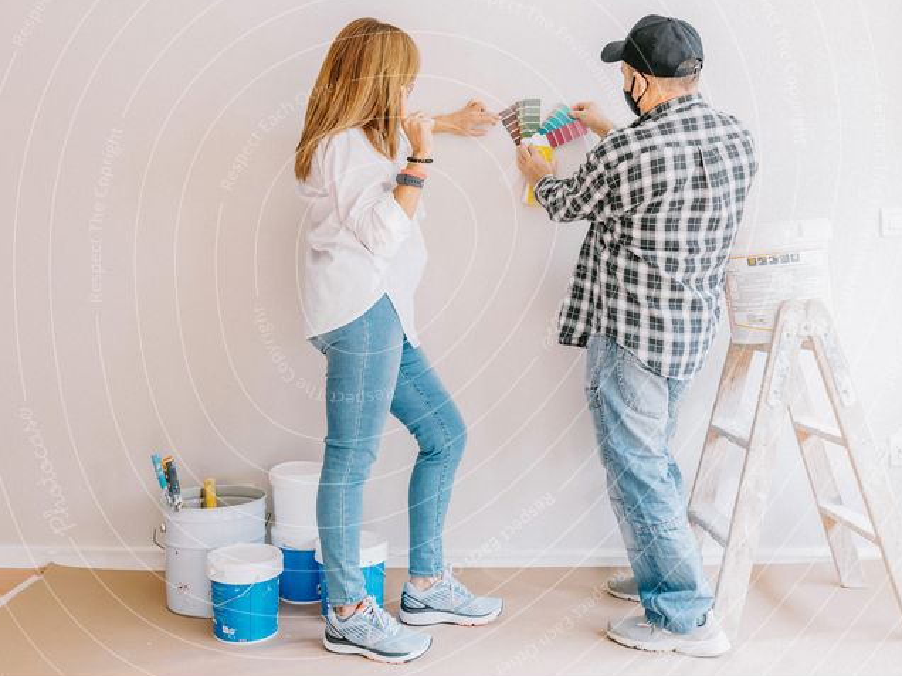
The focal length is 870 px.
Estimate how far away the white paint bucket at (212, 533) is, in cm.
177.1
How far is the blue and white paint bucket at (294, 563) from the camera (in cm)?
182.2
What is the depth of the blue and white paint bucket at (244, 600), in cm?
162.2
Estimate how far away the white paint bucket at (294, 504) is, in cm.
184.1
